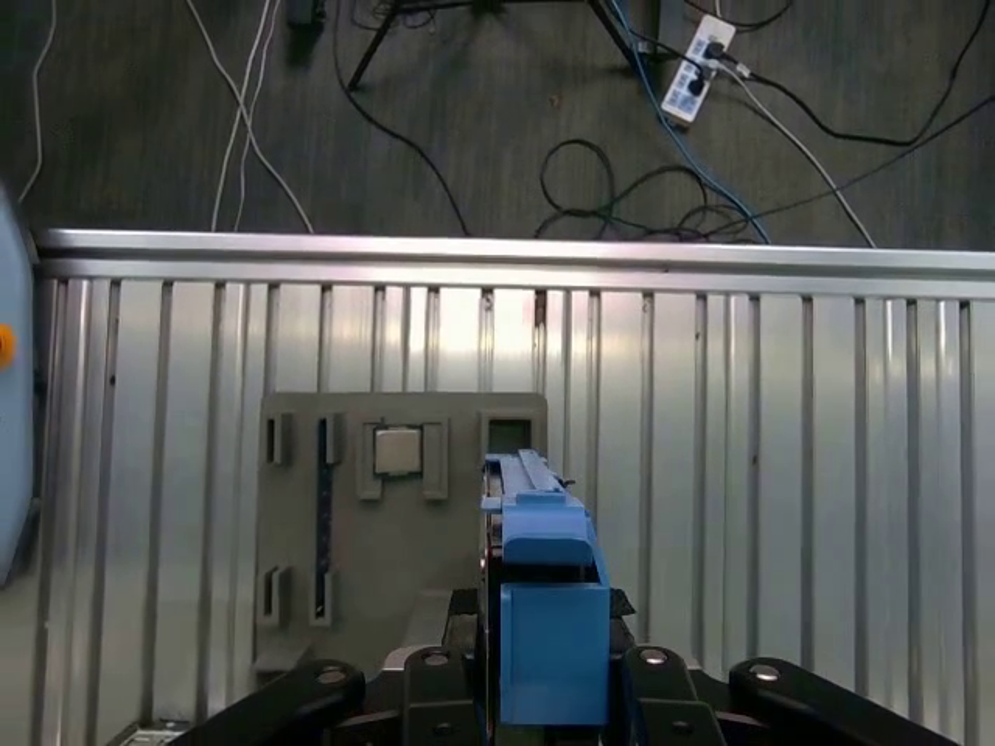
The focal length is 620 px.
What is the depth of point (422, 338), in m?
0.457
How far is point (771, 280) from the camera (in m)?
0.458
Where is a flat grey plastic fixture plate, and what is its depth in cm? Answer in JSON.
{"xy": [303, 515], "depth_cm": 44.0}
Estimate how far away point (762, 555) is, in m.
0.449
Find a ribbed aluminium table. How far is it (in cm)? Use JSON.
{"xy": [778, 468], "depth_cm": 45.2}
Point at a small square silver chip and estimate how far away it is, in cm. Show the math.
Position in the image: (400, 451)
Opposite edges: (398, 426), (398, 476)
Size in pixels = 476 − 426 = 50 px
Actual size ≈ 3.5 cm
Distance = focal length × actual size ÷ size in pixels = 620 × 3.5 ÷ 50 = 43.4 cm
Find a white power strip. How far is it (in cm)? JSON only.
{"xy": [689, 70], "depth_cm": 130.5}
